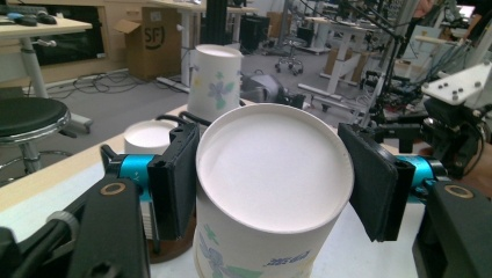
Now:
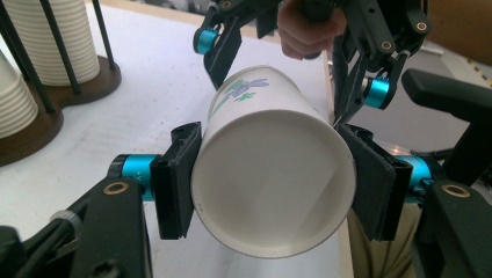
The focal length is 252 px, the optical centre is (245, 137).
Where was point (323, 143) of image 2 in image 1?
moved
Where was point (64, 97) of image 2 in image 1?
hidden
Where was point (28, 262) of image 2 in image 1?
on the gripper
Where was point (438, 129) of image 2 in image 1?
out of view
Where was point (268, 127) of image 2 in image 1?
moved
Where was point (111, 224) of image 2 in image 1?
on the gripper
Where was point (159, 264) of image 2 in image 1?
out of view
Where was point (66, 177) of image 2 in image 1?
out of view
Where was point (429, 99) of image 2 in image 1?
out of view
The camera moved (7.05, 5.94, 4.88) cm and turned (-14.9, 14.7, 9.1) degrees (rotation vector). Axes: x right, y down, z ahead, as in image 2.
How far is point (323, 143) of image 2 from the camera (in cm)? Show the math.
In image 1: it moved, so can't triangulate
Estimated depth ≈ 7.8 cm
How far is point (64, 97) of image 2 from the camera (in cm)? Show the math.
In image 1: hidden, so can't triangulate
Estimated depth ≈ 27.9 cm
